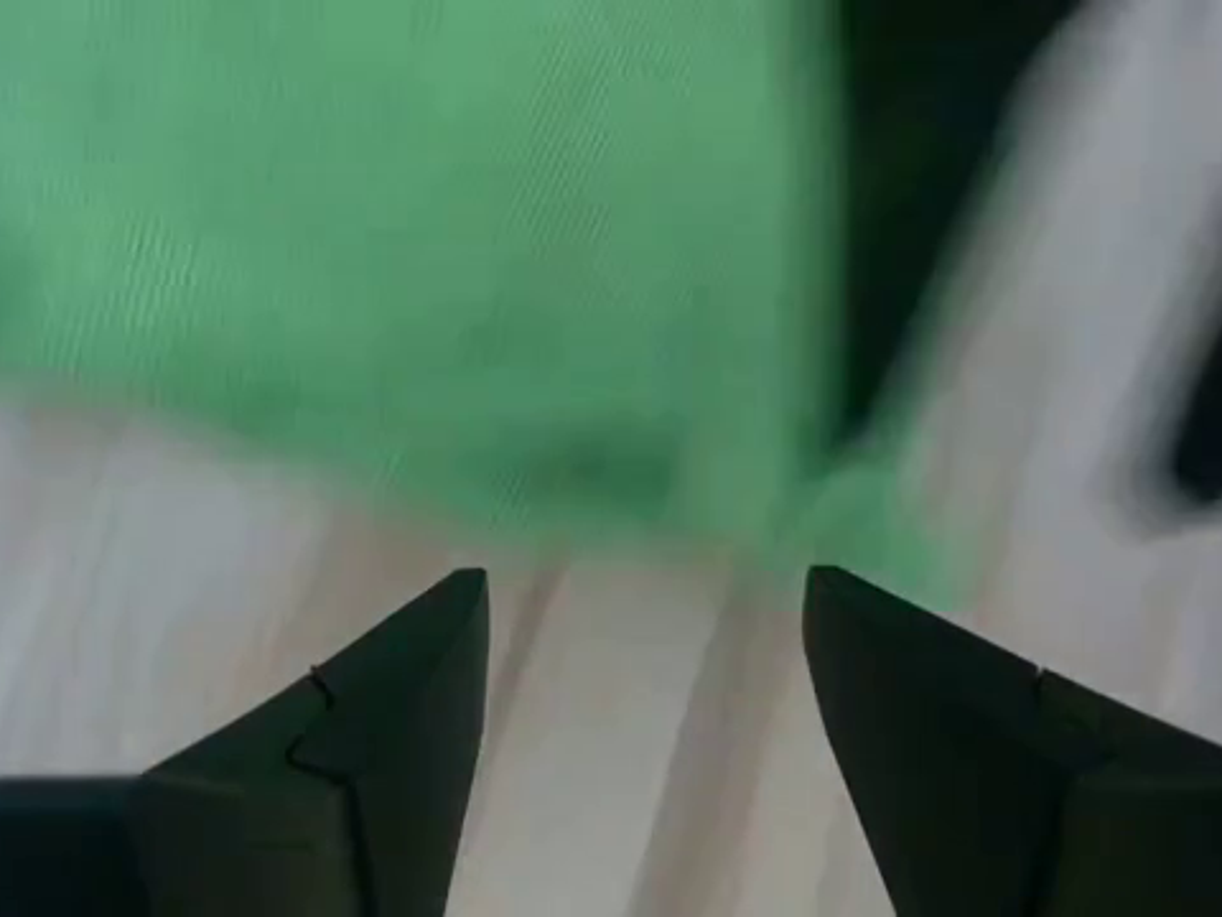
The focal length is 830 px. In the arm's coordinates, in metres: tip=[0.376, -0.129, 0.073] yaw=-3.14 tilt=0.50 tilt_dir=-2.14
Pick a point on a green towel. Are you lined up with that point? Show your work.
Green towel: pixel (413, 238)
Where the gripper would land: (523, 573)
Error right in the picture ~ -0.025 m
Error up in the picture ~ 0.074 m
Picture right, in the arm's axes = (cos(yaw), sin(yaw)) = (cos(-3.14), sin(-3.14)) = (-1.000, -0.002)
Picture up, in the arm's axes = (-sin(yaw), cos(yaw)) = (0.002, -1.000)
Move = error right * picture right + error up * picture up = -0.025 * (-1.000, -0.002) + 0.074 * (0.002, -1.000) = (0.025, -0.074) m
New position = tip + move = (0.376, -0.129) + (0.025, -0.074) = (0.401, -0.203) m
Length of the move = sqrt(0.025**2 + (-0.074)**2) = 0.078 m
Lined up (within 0.02 m)? 0.078 >= 0.02, so no
